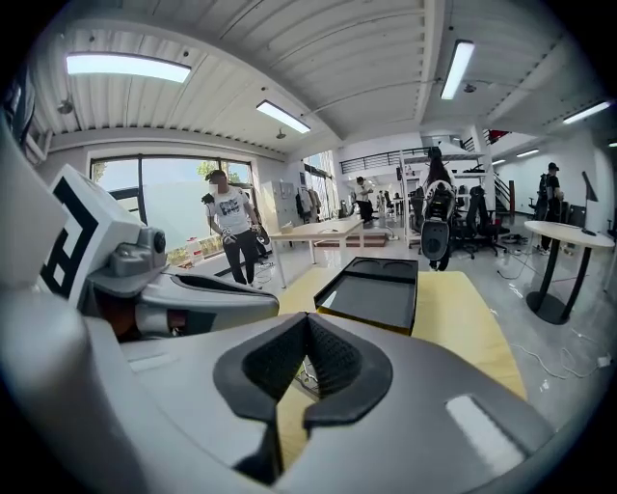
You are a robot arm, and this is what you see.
The distance from the camera to the spot at (363, 296) is 0.88 m.
Relative to the camera, the spot at (393, 121) sits at a depth of 7.27 m.
Of the spot at (266, 177) and the spot at (294, 123), the shallower in depth is the spot at (294, 123).
The spot at (193, 260) is at a depth of 6.85 m.
From where the picture was taken, the spot at (309, 142) is about 10.50 m away.
